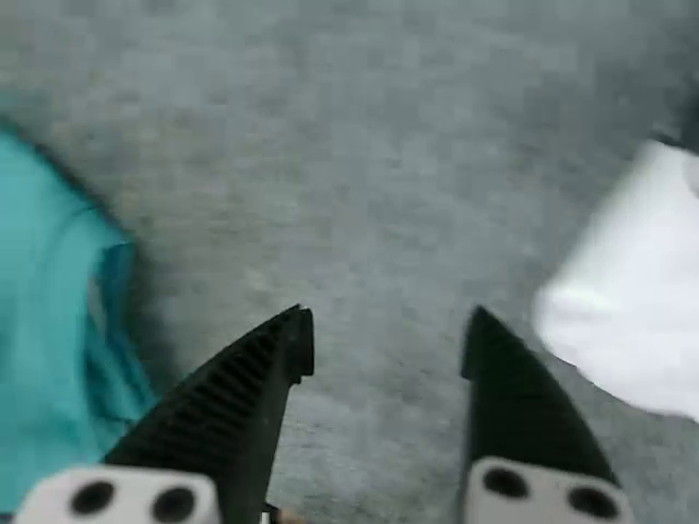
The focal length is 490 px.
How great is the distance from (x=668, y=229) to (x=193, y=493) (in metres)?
0.160

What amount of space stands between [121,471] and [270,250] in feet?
0.453

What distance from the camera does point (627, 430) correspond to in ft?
0.813

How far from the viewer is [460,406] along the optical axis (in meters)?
0.244

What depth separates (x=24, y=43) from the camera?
0.178 m

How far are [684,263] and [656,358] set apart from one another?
0.119 ft

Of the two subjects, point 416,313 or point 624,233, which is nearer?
point 624,233

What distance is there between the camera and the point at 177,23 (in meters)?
0.173

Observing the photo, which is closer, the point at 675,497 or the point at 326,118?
the point at 326,118

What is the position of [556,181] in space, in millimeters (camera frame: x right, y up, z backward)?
(81, 28, -190)

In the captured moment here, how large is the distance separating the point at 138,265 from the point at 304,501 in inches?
6.48

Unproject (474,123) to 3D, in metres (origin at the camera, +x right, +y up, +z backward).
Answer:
(0.048, 0.048, -0.182)

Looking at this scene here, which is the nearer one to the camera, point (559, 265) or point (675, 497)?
point (559, 265)

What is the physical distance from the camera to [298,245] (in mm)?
209

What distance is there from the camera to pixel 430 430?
0.253 metres

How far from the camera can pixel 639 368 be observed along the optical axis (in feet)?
0.581

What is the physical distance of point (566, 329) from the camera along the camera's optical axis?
175mm

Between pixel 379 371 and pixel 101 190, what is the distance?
0.146m

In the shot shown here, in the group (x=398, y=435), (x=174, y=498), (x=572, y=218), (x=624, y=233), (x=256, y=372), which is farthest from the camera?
(x=398, y=435)

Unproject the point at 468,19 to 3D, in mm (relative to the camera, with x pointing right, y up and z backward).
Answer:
(42, 79, -167)

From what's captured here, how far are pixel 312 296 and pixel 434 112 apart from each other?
93 millimetres

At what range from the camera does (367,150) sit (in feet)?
0.621

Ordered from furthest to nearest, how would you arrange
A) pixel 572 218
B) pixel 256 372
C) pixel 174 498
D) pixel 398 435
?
pixel 398 435 > pixel 572 218 > pixel 256 372 > pixel 174 498
